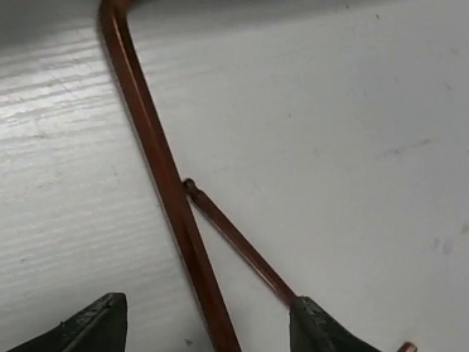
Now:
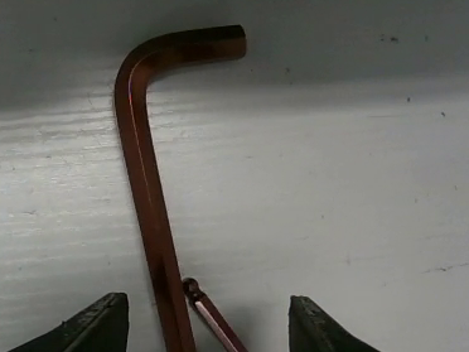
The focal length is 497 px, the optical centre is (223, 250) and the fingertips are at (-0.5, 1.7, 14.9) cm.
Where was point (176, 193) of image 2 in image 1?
[165, 107]
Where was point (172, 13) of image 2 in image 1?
out of view
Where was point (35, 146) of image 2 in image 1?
[37, 77]
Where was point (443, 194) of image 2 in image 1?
[386, 87]
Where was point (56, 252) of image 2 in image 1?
[69, 169]
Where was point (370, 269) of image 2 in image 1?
[334, 158]
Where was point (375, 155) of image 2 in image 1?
[325, 58]
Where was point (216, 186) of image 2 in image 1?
[197, 97]
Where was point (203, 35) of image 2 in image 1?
out of view
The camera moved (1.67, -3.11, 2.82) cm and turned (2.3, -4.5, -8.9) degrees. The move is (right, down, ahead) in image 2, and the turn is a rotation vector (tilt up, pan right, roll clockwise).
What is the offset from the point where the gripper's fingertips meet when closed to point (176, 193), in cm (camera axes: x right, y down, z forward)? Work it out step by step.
Same point in image 1: (165, 107)
Lens distortion: small
Corrected for the turn = (165, 107) rotated by (-2.3, 4.5, 8.9) degrees = (225, 125)
Disparity in y = 125 − 193 = -68 px
Pixels from centre = 125 − 250 = -125 px
Depth = (focal length × move down − pixels from centre × move ahead) ÷ disparity = (497 × (-3.11) − (-125) × 2.82) ÷ (-68) = (-1545.67 − (-352.5)) ÷ (-68) = -1193.17 ÷ (-68) = 17.5 cm
Right of the camera = (x − centre x) × depth ÷ focal length = (176 − 223) × 17.5 ÷ 497 = -1.7 cm
Down from the camera = (y − centre y) × depth ÷ focal length = (193 − 250) × 17.5 ÷ 497 = -2.0 cm
From the fingertips = (right, down, depth) − fingertips = (-1.7, -2.0, 17.5) − (-0.5, 1.7, 14.9) = (-1.2, -3.7, 2.6) cm
If I closed now, would that point be between the fingertips? no
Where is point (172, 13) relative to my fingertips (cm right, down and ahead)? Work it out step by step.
Same point in image 1: out of view, so can't triangulate
Depth by eye ≈ 16.3 cm
Right of the camera = (x − centre x) × depth ÷ focal length = (172 − 223) × 16.3 ÷ 497 = -1.7 cm
Down from the camera = (y − centre y) × depth ÷ focal length = (13 − 250) × 16.3 ÷ 497 = -7.8 cm
From the fingertips = (right, down, depth) − fingertips = (-1.7, -7.8, 16.3) − (-0.5, 1.7, 14.9) = (-1.2, -9.5, 1.4) cm
If I closed now, would that point be between the fingertips? no
